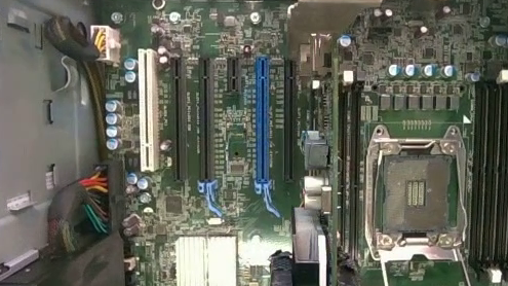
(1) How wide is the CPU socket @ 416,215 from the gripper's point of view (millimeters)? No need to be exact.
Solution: 75 mm
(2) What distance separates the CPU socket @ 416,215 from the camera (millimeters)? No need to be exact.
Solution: 306 mm
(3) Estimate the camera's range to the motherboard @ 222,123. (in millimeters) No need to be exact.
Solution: 299 mm
